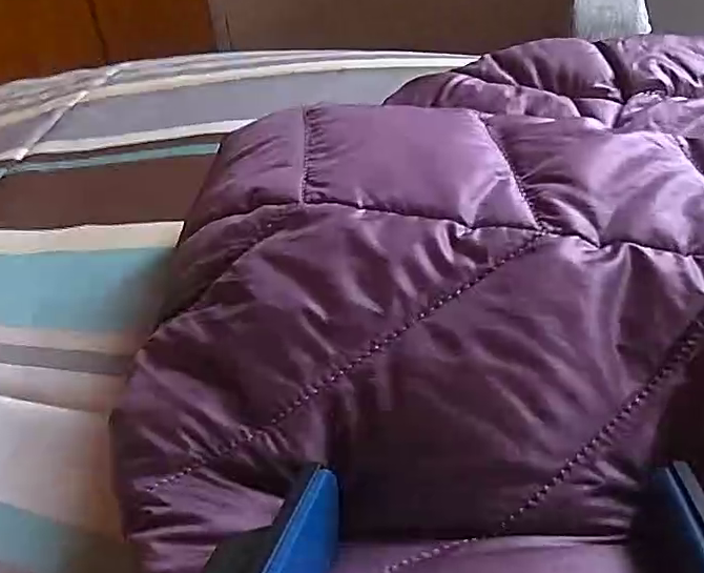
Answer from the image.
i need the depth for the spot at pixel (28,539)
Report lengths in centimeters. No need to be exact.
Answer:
15
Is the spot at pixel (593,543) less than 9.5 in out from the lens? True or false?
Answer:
True.
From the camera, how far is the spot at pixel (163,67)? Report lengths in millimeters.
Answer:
380
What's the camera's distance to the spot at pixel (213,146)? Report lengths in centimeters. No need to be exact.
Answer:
28
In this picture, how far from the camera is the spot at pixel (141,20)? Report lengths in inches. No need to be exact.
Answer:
49
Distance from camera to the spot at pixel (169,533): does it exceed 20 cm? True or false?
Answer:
False.
